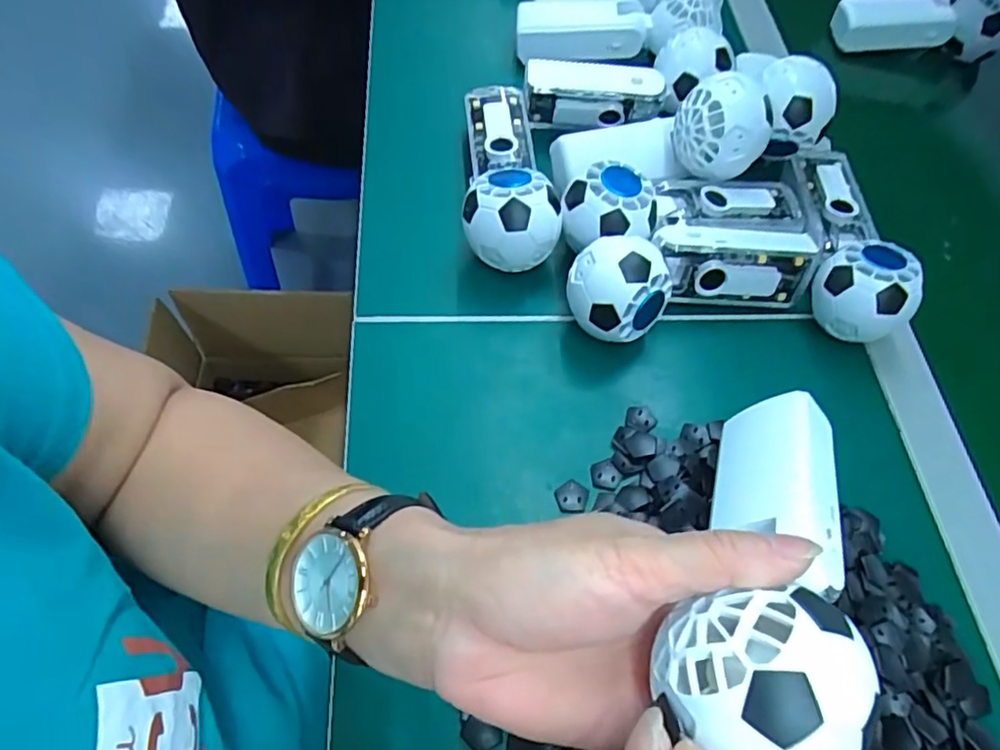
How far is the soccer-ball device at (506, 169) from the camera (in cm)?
41.5
